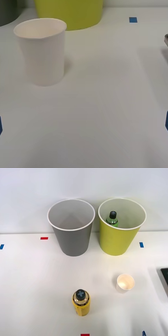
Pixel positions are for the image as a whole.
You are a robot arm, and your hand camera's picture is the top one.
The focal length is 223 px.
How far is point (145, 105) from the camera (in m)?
0.281
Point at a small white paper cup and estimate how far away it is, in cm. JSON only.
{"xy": [42, 51], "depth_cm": 28.8}
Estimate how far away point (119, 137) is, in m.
0.240
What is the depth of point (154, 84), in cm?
31.9
